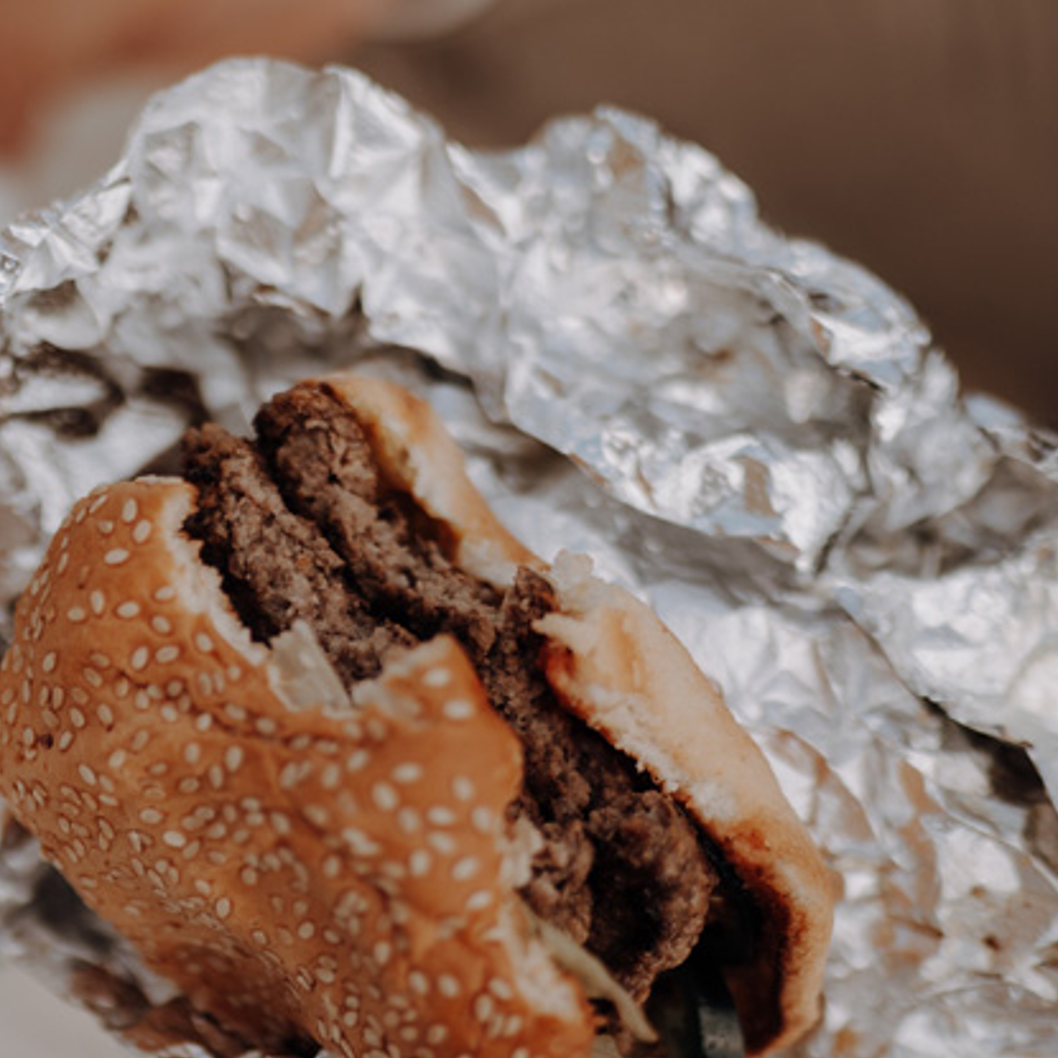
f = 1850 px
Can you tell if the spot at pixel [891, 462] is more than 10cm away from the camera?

yes

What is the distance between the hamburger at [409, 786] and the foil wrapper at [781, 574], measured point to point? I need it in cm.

8.6cm

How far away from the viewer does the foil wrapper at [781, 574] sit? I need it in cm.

26.3cm

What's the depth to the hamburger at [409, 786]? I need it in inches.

7.9in

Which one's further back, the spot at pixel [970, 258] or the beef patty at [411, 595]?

the spot at pixel [970, 258]

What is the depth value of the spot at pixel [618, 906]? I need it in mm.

223mm

